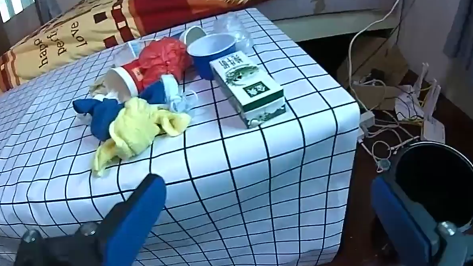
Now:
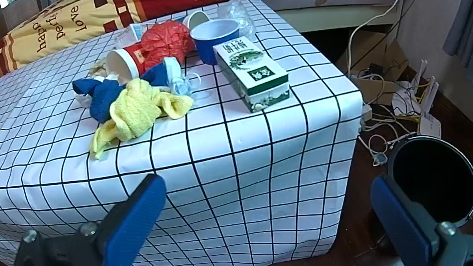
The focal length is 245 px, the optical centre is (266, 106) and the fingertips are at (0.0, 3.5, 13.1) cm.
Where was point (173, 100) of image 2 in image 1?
[171, 118]
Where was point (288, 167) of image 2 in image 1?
[287, 180]
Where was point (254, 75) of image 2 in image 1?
[249, 91]
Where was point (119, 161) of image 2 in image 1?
[120, 179]
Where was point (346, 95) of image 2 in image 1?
[342, 106]
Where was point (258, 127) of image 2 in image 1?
[255, 143]
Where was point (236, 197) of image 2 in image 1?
[237, 210]
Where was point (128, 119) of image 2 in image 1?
[127, 138]
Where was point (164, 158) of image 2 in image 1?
[164, 175]
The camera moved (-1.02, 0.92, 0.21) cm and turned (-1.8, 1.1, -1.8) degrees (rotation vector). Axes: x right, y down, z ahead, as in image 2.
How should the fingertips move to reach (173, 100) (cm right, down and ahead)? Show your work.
Same point in image 1: (171, 118)
Lens distortion: small
With the camera's turn undone = (171, 118) rotated by (1.8, -1.1, 1.8) degrees = (165, 107)
Parallax in x = 165 - 173 = -8 px, too small to triangulate
Depth ~ 28.9 cm
Right of the camera ~ -11.5 cm
Down from the camera ~ -0.7 cm
From the fingertips = (right, down, depth) - fingertips = (-11.5, -0.7, 28.9) - (0.0, 3.5, 13.1) = (-11.5, -4.2, 15.8) cm
Is that point where the fingertips would close? no
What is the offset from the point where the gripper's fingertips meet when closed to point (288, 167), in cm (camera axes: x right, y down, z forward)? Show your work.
Same point in image 1: (287, 180)
Lens distortion: small
With the camera's turn undone = (287, 180) rotated by (1.8, -1.1, 1.8) degrees = (280, 172)
Parallax in x = 280 - 288 = -8 px, too small to triangulate
Depth ~ 32.5 cm
Right of the camera ~ 3.0 cm
Down from the camera ~ 8.3 cm
From the fingertips = (right, down, depth) - fingertips = (3.0, 8.3, 32.5) - (0.0, 3.5, 13.1) = (3.0, 4.8, 19.4) cm
Is that point where the fingertips would close? no
